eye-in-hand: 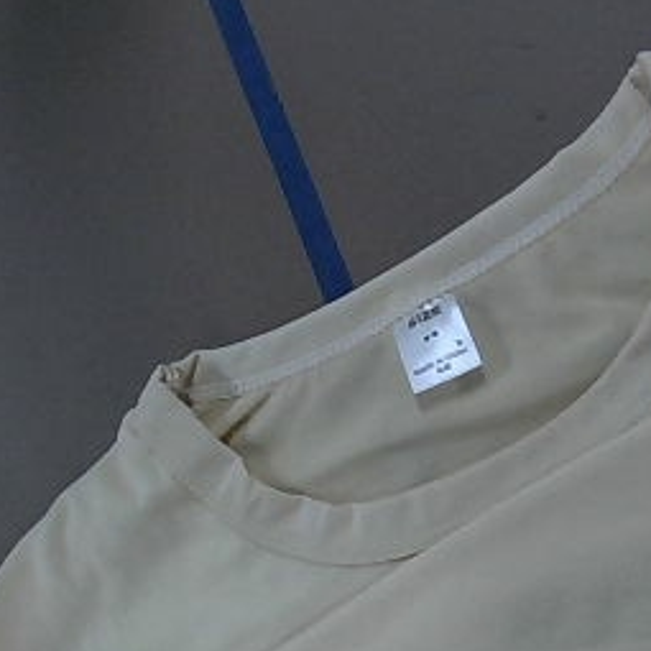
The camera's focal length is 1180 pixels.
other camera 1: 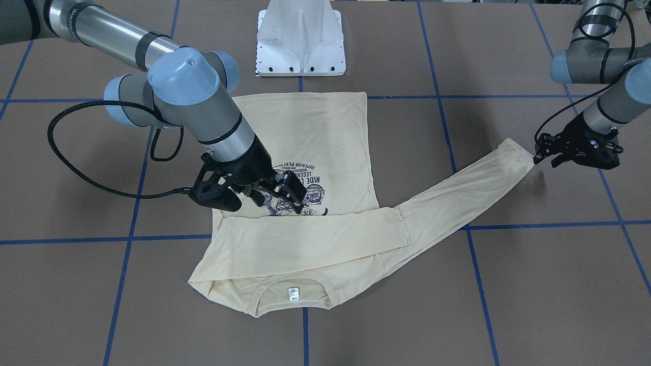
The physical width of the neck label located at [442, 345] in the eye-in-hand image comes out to 20 millimeters.
